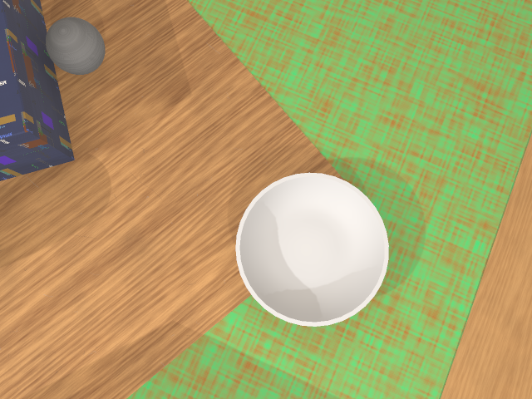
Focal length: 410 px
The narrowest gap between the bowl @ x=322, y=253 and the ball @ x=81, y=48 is 16.6 centimeters.
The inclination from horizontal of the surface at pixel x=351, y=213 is 40°.
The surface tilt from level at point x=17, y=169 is 90°.
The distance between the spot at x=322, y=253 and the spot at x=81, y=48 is 23.9 centimeters.
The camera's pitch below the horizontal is 79°.
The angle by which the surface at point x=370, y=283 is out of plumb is 35°.
